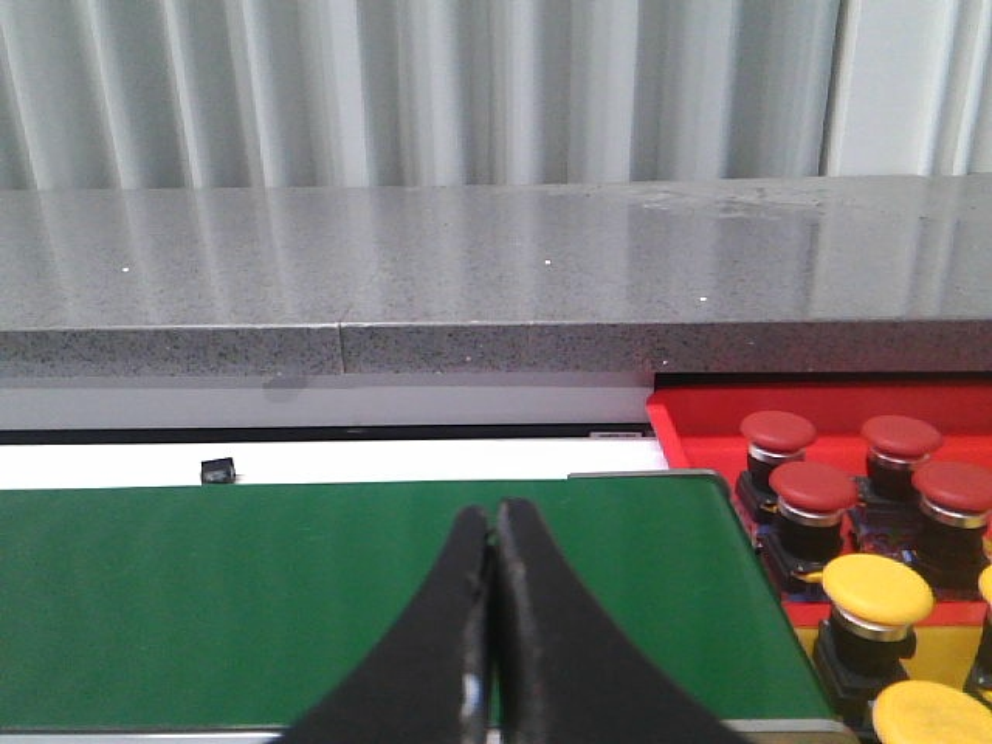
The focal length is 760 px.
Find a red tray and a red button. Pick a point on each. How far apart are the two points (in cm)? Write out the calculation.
Red tray: at (693, 417), depth ≈ 55.3 cm
Red button: at (811, 487), depth ≈ 35.5 cm
Gap in the image plane ≈ 1.6 cm
Depth gap = 55.3 − 35.5 = 19.8 cm
Total distance = √(gap in the image plane² + depth gap²) = √(1.6² + 19.8²) = 19.9 cm
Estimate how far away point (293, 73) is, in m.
1.06
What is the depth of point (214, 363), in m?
0.55
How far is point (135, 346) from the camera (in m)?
0.54
